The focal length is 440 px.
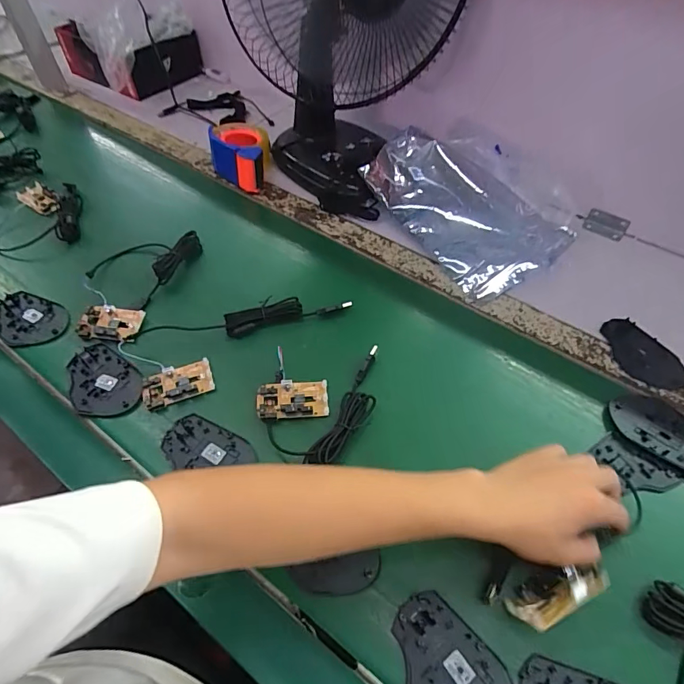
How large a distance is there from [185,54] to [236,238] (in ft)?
2.059

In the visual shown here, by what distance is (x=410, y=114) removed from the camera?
2.648 ft

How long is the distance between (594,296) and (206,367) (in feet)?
1.731

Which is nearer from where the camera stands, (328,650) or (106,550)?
(106,550)

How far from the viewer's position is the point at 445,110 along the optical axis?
2.607ft

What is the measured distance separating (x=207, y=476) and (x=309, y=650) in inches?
7.11

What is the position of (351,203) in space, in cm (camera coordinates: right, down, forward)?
(1.6, -22.6, 72.5)

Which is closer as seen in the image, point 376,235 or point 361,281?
point 361,281

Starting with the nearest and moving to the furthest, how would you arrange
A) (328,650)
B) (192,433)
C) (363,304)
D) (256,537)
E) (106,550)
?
(106,550) → (256,537) → (328,650) → (192,433) → (363,304)

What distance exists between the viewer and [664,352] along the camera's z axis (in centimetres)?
56.1

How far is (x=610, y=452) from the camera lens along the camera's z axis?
18.66 inches

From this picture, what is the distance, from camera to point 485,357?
55.5 cm

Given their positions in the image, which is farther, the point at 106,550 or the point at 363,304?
the point at 363,304

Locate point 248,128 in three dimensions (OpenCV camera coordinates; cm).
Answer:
(-17.2, -39.1, 81.4)

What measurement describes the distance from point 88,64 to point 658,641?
145.7 cm

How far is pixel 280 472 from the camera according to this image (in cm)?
33.1

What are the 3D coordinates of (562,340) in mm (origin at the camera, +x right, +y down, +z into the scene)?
(281, -2, 565)

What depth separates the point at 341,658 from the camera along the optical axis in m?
0.366

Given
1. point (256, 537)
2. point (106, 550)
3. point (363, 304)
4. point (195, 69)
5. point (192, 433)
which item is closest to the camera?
point (106, 550)

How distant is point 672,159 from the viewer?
0.677 meters

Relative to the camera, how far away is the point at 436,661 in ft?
1.176

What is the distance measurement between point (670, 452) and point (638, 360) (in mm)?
127

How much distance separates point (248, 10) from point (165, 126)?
474 mm
